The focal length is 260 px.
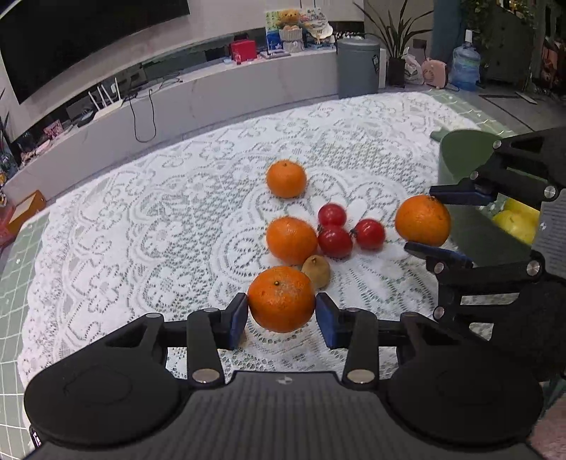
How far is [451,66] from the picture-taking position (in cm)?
169.0

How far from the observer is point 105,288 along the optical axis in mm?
253

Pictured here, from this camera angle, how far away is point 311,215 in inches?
11.40

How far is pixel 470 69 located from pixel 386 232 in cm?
235.4

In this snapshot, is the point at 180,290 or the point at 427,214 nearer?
the point at 427,214

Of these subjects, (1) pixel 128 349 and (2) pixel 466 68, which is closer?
(1) pixel 128 349

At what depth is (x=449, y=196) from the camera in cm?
15.5

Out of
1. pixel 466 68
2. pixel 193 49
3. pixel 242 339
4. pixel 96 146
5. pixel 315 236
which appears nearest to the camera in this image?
pixel 242 339

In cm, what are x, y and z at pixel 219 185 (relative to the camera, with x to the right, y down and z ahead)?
(-8.7, -6.8, 34.4)

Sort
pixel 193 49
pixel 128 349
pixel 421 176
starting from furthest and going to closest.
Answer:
pixel 193 49 → pixel 421 176 → pixel 128 349

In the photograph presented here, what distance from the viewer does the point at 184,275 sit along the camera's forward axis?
10.11 inches

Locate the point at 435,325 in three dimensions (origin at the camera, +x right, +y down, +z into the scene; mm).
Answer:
(56, 33, 83)

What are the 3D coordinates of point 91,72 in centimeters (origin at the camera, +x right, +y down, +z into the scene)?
(-115.8, -98.7, 102.1)

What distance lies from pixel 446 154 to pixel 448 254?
174 millimetres

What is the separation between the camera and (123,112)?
1.123m

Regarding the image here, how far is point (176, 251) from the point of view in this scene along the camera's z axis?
279 mm

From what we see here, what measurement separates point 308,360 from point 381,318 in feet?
0.232

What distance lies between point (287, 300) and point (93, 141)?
1589 millimetres

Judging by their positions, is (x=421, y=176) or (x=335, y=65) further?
(x=335, y=65)

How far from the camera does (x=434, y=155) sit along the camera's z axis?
0.346 metres

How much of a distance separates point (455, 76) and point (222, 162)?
237.0cm

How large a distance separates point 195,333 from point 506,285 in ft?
0.443

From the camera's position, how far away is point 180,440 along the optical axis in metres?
0.037
